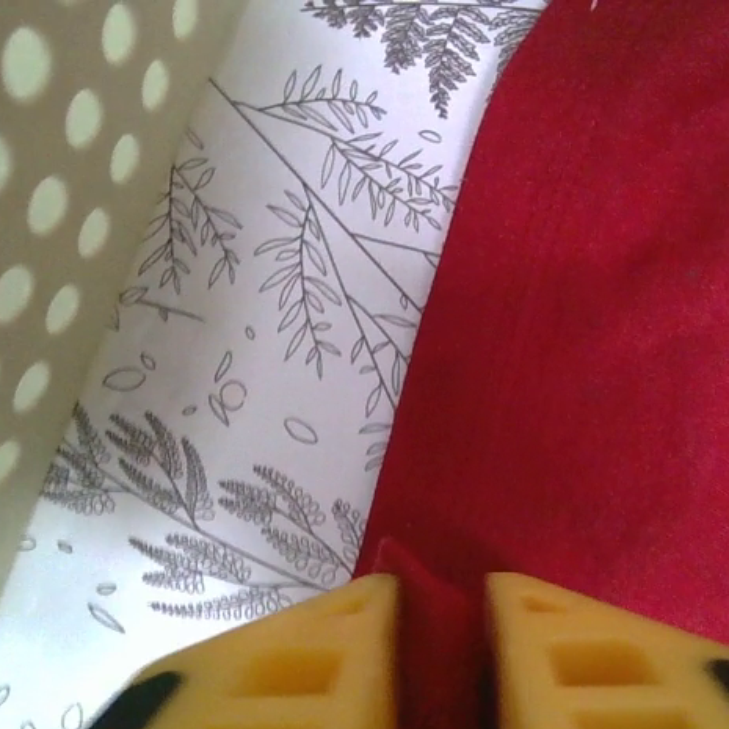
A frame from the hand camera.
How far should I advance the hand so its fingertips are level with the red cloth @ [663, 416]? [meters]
0.044 m.
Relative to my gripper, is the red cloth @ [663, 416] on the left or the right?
Right.
